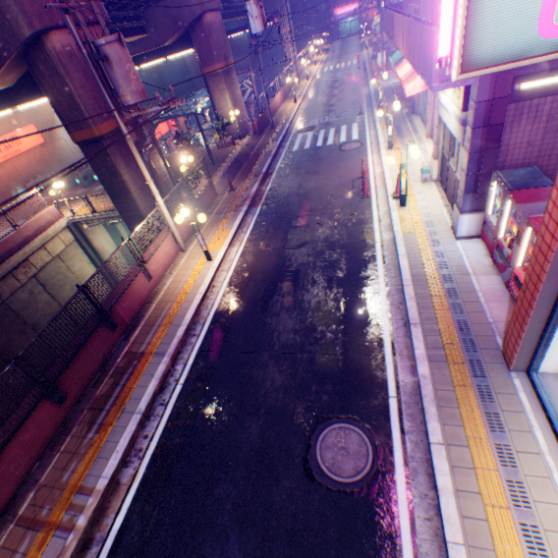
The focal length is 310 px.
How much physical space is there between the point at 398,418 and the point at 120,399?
6624 mm

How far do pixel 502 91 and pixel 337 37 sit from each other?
8040 centimetres

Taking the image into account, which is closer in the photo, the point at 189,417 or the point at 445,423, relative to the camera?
the point at 445,423

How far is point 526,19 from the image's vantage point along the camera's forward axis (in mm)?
2400

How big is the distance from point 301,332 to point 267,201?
8.51 m

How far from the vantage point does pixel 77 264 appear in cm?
1992

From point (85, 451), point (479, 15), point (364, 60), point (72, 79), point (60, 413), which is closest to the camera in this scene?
point (479, 15)

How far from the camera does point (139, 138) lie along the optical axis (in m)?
13.0

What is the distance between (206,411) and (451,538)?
16.5ft

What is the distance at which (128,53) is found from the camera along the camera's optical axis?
8.43 metres

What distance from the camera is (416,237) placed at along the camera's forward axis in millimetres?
10254

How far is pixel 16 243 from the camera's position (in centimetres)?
1654

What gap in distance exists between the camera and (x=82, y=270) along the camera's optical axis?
20.3 metres

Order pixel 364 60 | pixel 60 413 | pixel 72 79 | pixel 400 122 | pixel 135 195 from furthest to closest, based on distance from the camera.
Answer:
1. pixel 364 60
2. pixel 400 122
3. pixel 135 195
4. pixel 72 79
5. pixel 60 413

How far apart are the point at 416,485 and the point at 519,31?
6.25 metres

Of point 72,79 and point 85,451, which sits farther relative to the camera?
point 72,79

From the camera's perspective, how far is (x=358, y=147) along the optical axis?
17.8 m

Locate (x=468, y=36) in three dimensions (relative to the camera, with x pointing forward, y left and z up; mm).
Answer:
(2514, -1501, 1932)

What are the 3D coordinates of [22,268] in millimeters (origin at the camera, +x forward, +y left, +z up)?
(16593, 14068, 579)

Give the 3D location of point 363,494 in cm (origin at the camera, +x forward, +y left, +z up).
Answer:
(561, -145, -372)

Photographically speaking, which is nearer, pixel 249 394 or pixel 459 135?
pixel 249 394

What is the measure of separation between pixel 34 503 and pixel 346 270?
9.48m

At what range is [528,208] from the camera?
22.4ft
